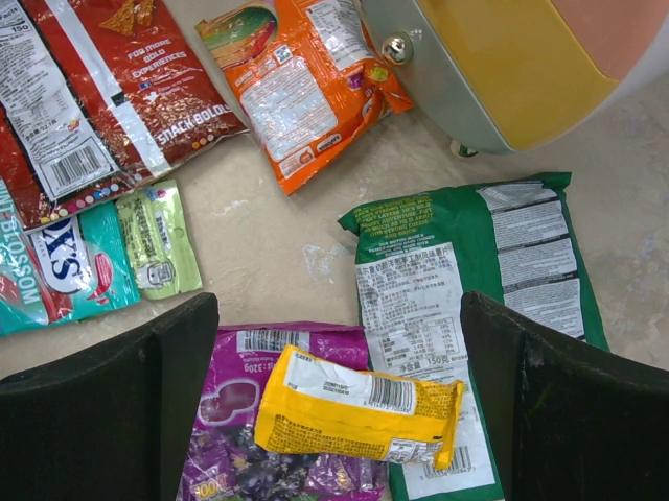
To reach the green-white packet at (416, 297), the hand has to go right.
To line the gripper up with the purple packet at (235, 449), it needs to move 6.4 cm to the left.
The distance separating the yellow-orange box at (355, 418) from the fingertips is 12.6 cm.
In the gripper's forward direction, the gap from the tips to the green-white packet at (416, 297) measures 8.6 cm.
